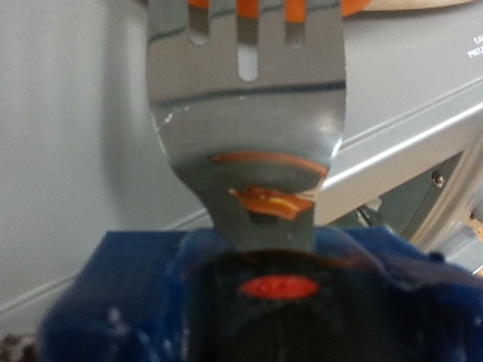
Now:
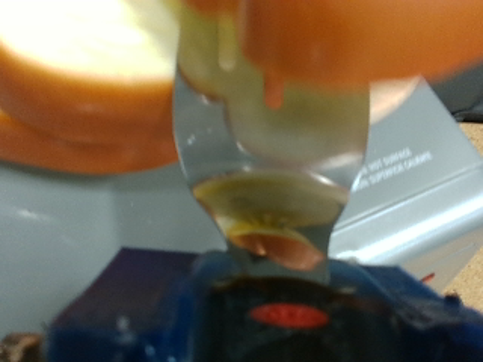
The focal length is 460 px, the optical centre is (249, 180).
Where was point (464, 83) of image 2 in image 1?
out of view
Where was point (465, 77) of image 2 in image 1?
out of view
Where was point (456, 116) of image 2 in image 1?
out of view
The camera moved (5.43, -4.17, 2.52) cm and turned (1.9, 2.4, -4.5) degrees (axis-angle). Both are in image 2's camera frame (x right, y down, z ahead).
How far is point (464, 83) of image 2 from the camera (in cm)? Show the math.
Same point in image 1: out of view, so can't triangulate
Depth by eye ≈ 51.9 cm
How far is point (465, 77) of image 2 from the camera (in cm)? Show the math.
Same point in image 1: out of view, so can't triangulate
Depth by eye ≈ 51.1 cm
